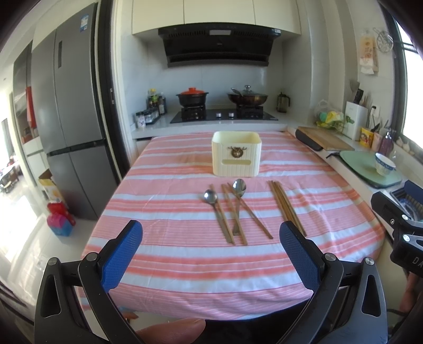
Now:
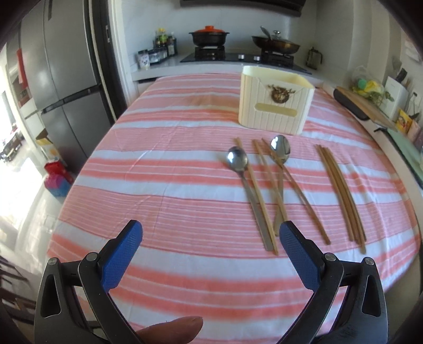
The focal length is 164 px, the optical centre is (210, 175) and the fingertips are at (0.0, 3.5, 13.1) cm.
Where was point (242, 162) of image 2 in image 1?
[213, 198]
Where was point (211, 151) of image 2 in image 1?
[195, 193]
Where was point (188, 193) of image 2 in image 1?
[182, 217]
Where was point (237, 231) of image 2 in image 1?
[210, 234]
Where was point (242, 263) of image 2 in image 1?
[213, 249]
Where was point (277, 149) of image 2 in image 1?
[236, 188]
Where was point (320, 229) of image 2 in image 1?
[265, 230]
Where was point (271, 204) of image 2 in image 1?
[231, 219]
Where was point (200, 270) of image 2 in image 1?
[190, 254]
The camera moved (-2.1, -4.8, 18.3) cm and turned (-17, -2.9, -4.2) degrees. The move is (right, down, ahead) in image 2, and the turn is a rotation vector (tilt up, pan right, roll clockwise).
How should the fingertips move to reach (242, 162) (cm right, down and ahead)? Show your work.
In image 1: (213, 198)
Lens distortion: small
Corrected for the turn = (213, 198) rotated by (17, 2.9, 4.2) degrees = (221, 149)
Shift in x = 221 − 242 = -21 px
Pixels from centre = 221 − 210 = 11 px
Depth = (focal length × move right − pixels from centre × move ahead) / shift = (164 × (-2.1) − 11 × 18.3) / (-21) = (-344.4 − 201.3) / (-21) = -545.7 / (-21) = 26.0 cm
Right of the camera ≈ 5.3 cm
Down from the camera ≈ -2.0 cm
From the fingertips = (right, down, depth) − fingertips = (5.3, -2.0, 26.0) − (0.0, 3.5, 13.1) = (5.3, -5.5, 12.9) cm
Is that point where the fingertips would close? no
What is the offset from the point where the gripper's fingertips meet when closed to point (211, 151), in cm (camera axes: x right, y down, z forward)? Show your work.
In image 1: (195, 193)
Lens distortion: small
Corrected for the turn = (195, 193) rotated by (17, 2.9, 4.2) degrees = (204, 143)
Shift in y = 143 − 151 = -8 px, too small to triangulate
Depth by eye ≈ 30.5 cm
Right of the camera = (x − centre x) × depth / focal length = (211 − 210) × 30.5 / 164 = 0.2 cm
Down from the camera = (y − centre y) × depth / focal length = (151 − 175) × 30.5 / 164 = -4.5 cm
From the fingertips = (right, down, depth) − fingertips = (0.2, -4.5, 30.5) − (0.0, 3.5, 13.1) = (0.2, -8.0, 17.4) cm
Is that point where the fingertips would close? no
